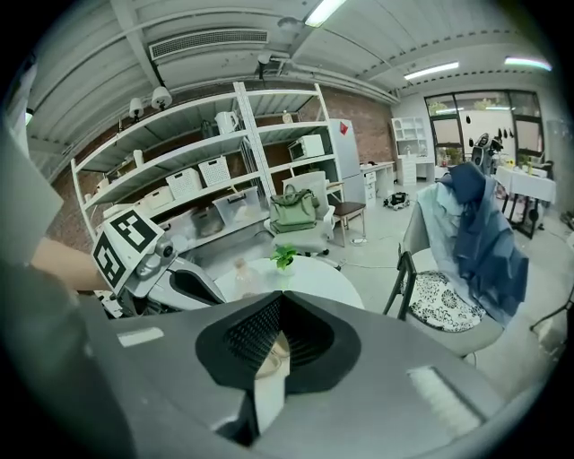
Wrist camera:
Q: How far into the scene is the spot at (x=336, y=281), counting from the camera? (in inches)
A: It's 12.4 in away.
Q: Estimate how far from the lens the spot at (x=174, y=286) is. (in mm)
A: 139 mm.
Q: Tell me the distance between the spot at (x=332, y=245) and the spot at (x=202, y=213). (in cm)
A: roughly 140.9 cm
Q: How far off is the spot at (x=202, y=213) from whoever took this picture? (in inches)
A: Roughly 43.2 in.
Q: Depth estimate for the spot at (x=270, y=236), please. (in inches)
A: That's 71.2 in.
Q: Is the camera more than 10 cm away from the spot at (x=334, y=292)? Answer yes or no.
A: yes
